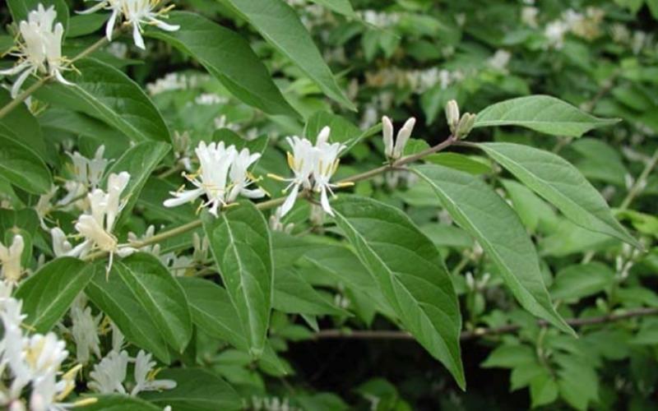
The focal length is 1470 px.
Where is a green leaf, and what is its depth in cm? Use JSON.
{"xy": [406, 275], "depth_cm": 52.6}
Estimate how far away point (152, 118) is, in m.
0.591
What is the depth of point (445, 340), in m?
0.518
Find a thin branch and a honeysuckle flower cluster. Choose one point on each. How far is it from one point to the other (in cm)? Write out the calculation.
Thin branch: pixel (278, 201), depth ≈ 55.0 cm
Honeysuckle flower cluster: pixel (219, 177), depth ≈ 54.3 cm
Gap across the image ≈ 2.3 cm
Depth gap = 55.0 - 54.3 = 0.7 cm
Total distance = √(gap across the image² + depth gap²) = √(2.3² + 0.7²) = 2.4 cm
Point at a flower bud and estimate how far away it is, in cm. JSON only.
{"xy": [403, 137], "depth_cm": 56.1}
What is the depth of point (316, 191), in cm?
54.3
